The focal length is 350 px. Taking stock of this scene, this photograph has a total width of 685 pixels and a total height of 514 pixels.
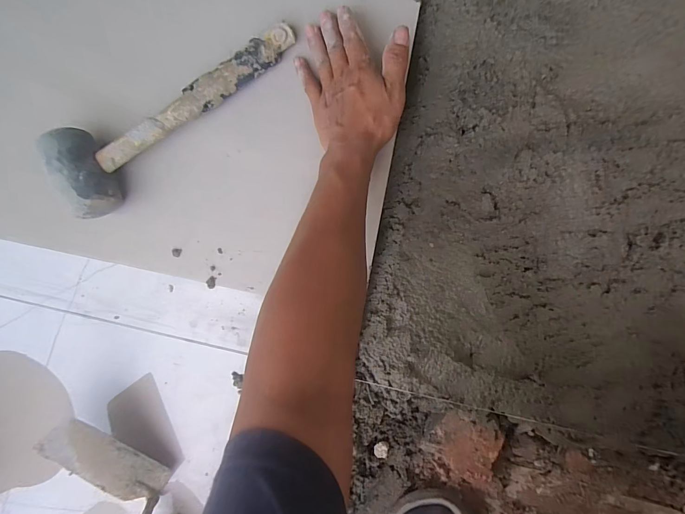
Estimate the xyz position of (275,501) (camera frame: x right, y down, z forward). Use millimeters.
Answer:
(-31, 114, 164)

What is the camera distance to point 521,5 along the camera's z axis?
0.356 meters

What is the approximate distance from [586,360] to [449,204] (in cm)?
21.1

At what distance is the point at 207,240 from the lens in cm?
40.9

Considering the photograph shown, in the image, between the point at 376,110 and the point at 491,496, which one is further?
the point at 491,496

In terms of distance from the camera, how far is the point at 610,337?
353 mm

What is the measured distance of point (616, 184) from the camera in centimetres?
34.7

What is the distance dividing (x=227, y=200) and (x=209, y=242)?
0.175ft

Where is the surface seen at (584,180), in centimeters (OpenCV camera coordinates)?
(24.1, -7.6, 35.0)

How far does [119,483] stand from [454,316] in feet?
1.456

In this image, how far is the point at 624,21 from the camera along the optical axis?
0.342 meters

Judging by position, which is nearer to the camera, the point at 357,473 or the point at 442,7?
the point at 442,7

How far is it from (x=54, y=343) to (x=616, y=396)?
1.016 m

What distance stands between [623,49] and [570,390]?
1.134 ft

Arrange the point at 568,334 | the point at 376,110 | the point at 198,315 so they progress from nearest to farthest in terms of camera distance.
1. the point at 376,110
2. the point at 568,334
3. the point at 198,315

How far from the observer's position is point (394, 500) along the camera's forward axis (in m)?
0.442

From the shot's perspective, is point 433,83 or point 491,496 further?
point 491,496

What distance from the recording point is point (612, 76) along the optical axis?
34.6 centimetres

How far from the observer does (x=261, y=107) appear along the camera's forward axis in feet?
1.265

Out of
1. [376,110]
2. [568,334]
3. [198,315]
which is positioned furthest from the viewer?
[198,315]

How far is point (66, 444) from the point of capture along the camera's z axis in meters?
0.394

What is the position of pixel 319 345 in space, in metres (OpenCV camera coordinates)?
(-0.015, 0.058, 0.230)

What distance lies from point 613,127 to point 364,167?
25.7 cm
